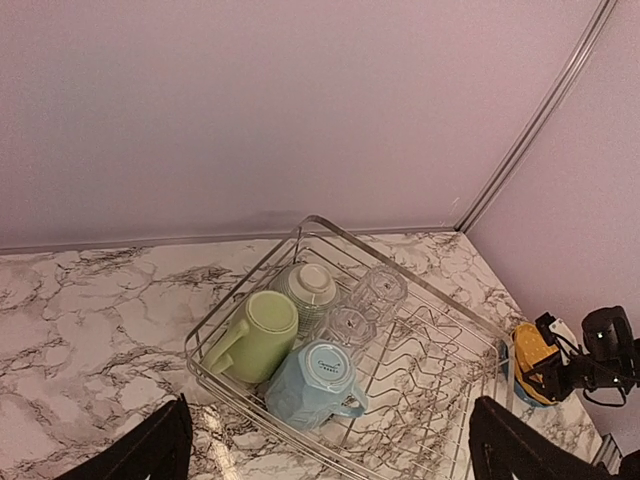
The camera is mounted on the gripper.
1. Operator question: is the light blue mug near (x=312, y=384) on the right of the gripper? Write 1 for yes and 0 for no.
0
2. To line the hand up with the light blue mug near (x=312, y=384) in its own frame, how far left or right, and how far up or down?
left 0.6 in, down 6.1 in
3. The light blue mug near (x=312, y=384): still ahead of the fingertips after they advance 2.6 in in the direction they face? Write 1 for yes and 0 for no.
1
